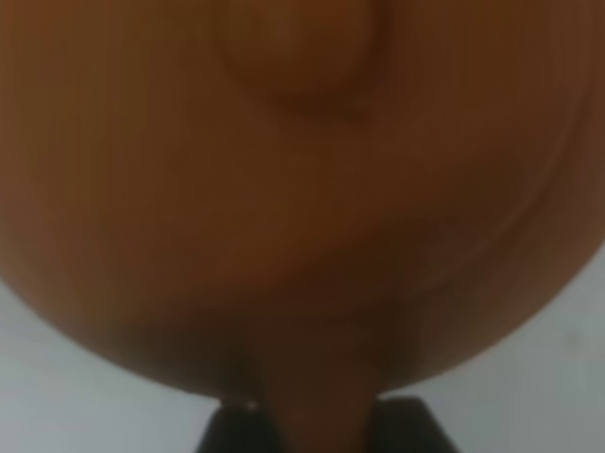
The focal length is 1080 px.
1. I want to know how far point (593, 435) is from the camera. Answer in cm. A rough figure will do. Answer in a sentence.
Point (593, 435) is at a depth of 26 centimeters.
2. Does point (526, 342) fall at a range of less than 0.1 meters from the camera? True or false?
false
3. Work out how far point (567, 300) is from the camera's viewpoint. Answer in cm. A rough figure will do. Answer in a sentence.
Along the camera's viewing axis, point (567, 300) is 25 centimeters out.
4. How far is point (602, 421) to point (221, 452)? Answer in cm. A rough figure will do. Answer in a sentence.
The distance separating point (602, 421) and point (221, 452) is roughly 17 centimeters.
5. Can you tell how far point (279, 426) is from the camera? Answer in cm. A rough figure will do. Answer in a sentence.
The distance between the lens and point (279, 426) is 11 centimeters.
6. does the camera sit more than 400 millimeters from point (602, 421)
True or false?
false
